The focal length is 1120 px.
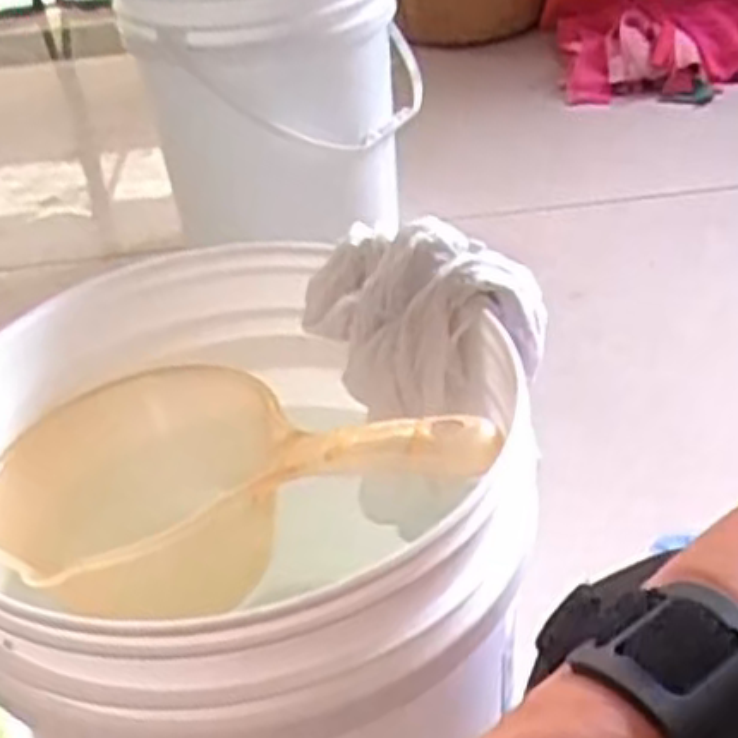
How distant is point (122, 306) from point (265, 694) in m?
0.280

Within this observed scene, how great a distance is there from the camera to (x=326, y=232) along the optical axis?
47.93 inches

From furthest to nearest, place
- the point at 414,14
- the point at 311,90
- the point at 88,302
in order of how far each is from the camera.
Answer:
1. the point at 414,14
2. the point at 311,90
3. the point at 88,302

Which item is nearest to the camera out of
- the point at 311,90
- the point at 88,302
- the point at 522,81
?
the point at 88,302

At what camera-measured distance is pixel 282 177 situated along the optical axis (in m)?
1.148

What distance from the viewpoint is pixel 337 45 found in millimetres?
1029

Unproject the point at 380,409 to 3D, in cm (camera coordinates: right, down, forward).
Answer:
(0.6, 2.2, 61.1)

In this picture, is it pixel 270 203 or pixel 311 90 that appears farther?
pixel 270 203

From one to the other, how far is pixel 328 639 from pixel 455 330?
19.5 centimetres

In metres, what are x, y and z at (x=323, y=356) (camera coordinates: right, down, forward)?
(-0.028, -0.008, 0.682)

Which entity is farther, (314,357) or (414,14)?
(414,14)

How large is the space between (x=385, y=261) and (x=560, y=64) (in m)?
0.947

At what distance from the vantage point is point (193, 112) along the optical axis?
1.118m

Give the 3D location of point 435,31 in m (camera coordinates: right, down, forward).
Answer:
(0.095, -0.481, 1.605)

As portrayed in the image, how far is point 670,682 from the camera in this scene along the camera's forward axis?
233 mm

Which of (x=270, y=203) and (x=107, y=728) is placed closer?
(x=107, y=728)

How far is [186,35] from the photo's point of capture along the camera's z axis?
1057mm

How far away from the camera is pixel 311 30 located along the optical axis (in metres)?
1.002

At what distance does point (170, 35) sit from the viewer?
3.519 feet

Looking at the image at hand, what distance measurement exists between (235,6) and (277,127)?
12.3cm

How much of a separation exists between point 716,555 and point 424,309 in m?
0.329

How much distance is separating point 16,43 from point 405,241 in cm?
160.0

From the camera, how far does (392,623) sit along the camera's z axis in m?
0.462
